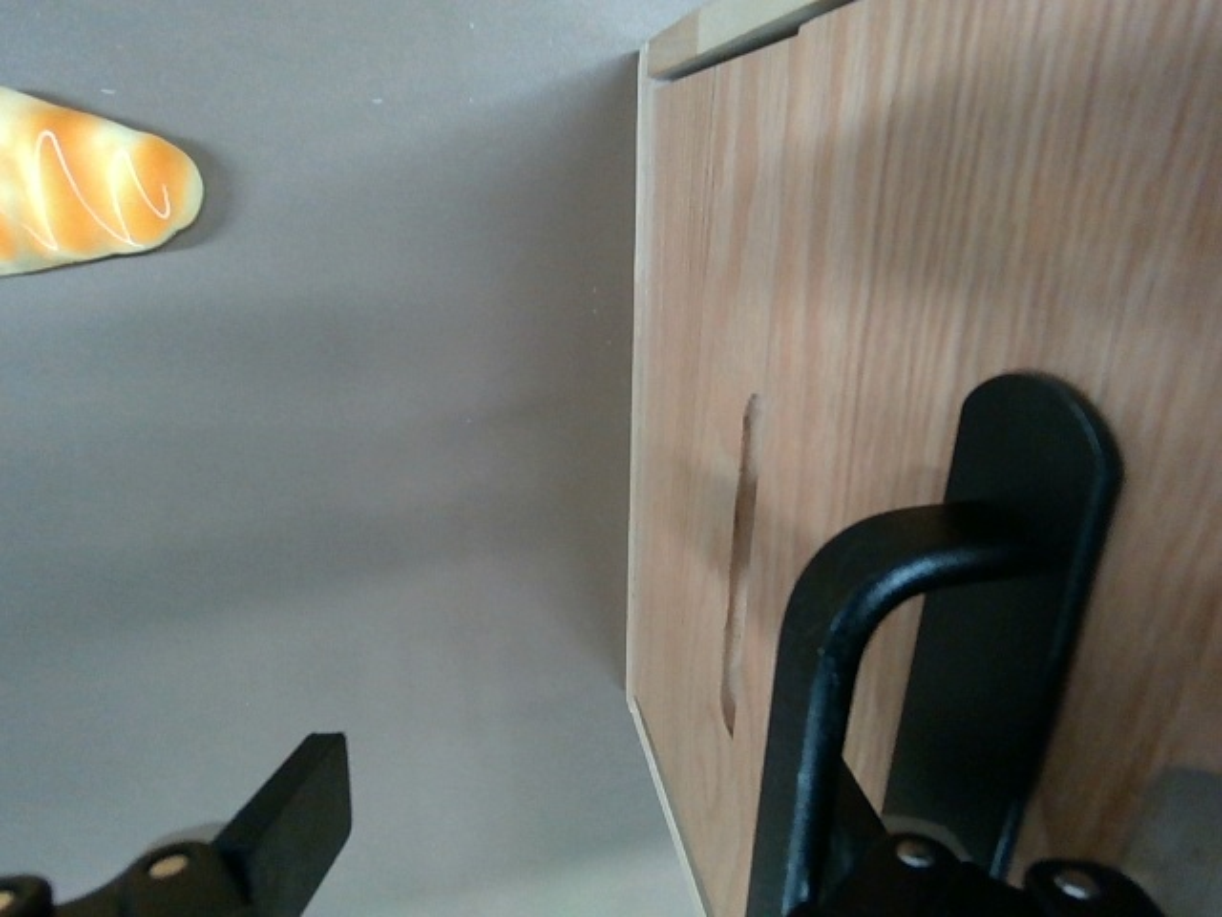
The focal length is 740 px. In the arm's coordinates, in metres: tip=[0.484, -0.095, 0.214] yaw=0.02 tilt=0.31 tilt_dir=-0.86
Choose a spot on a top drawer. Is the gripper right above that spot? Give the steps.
Top drawer: at (896, 344)
Where the gripper would land: (498, 409)
Gap right in the picture ≈ 0.072 m
Gap up in the picture ≈ 0.077 m
Picture right, in the arm's axes = (cos(yaw), sin(yaw)) = (cos(0.02), sin(0.02)) = (1.000, 0.020)
Picture up, in the arm's axes = (-sin(yaw), cos(yaw)) = (-0.020, 1.000)
Move = gap right × picture right + gap up × picture up = 0.072 × (1.000, 0.020) + 0.077 × (-0.020, 1.000) = (0.070, 0.078) m
Target = tip + move = (0.484, -0.095) + (0.070, 0.078) = (0.554, -0.017) m
Length of the move = √(0.070² + 0.078²) = 0.105 m
Lined up (within 0.02 m)? 0.105 ≥ 0.02, so no
